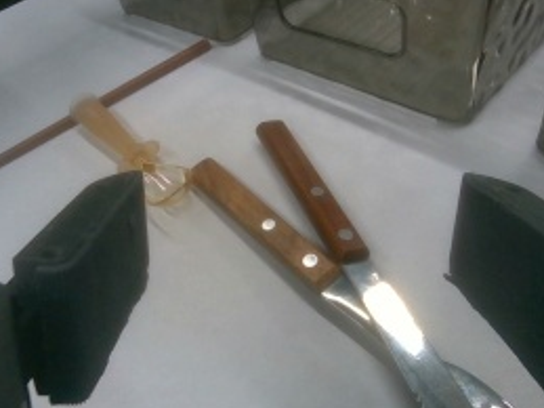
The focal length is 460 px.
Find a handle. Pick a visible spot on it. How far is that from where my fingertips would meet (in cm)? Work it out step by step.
Where the fingertips would meet: at (293, 195), depth: about 11.2 cm
Handle: at (213, 179), depth: about 22.3 cm
Forward = object depth - fingertip depth = 22.3 - 11.2 = 11.1 cm
Right of the fingertips: about -3.1 cm
Down from the fingertips: about -0.1 cm
Distance = sqrt(forward^2 + right^2 + down^2) = sqrt(11.1^2 + (-3.1)^2 + (-0.1)^2) = 11.5 cm
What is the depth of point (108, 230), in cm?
7.4
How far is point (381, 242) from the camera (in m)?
0.19
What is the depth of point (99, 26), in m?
0.41
